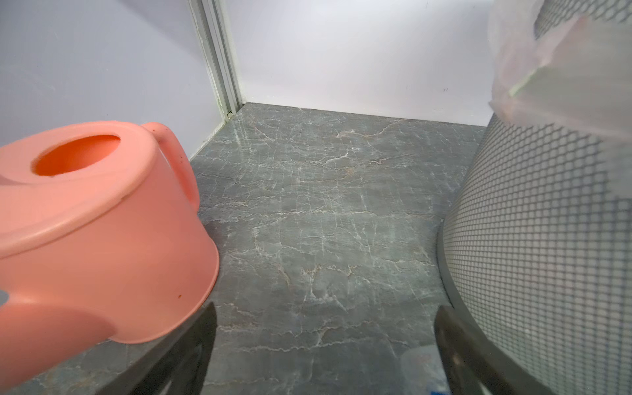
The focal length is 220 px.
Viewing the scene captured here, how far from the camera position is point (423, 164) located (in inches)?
12.15

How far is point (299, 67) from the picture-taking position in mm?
400

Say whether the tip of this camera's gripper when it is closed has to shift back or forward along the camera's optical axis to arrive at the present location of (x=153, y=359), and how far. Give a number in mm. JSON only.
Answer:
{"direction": "back", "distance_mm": 29}

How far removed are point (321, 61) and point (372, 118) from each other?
0.424ft

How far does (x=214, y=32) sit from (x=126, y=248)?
38.9cm

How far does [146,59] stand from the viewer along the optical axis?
0.944ft

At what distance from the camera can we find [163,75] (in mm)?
314

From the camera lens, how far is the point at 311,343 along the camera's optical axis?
0.166 metres

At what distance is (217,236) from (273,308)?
95 mm

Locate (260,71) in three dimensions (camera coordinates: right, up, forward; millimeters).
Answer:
(-113, 216, 419)

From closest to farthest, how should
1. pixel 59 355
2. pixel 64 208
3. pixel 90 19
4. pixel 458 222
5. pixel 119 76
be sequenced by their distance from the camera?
pixel 64 208
pixel 59 355
pixel 458 222
pixel 90 19
pixel 119 76

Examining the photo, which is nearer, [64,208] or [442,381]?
[64,208]

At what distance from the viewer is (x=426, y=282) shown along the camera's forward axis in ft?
0.647

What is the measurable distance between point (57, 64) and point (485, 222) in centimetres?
38.4

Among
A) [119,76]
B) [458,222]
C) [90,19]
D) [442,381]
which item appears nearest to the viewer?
[442,381]

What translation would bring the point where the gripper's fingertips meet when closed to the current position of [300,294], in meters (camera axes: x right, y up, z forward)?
(-0.016, -0.029, 0.096)

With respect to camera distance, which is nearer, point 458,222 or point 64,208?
point 64,208

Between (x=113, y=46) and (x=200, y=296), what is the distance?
0.912ft

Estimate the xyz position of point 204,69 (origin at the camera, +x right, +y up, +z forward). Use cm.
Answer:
(-20.1, 20.3, 38.6)

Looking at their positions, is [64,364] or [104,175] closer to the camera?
[104,175]

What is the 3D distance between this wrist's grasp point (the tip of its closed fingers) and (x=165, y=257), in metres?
0.103

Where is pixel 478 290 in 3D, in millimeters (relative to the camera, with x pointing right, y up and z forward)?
(115, -65, 161)

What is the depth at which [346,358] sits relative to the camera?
160mm

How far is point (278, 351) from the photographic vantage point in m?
0.163

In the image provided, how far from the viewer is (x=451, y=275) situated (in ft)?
0.613

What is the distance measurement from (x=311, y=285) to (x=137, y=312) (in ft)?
0.395

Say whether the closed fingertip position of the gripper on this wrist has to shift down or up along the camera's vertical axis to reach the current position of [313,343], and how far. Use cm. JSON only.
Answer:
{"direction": "down", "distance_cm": 5.3}
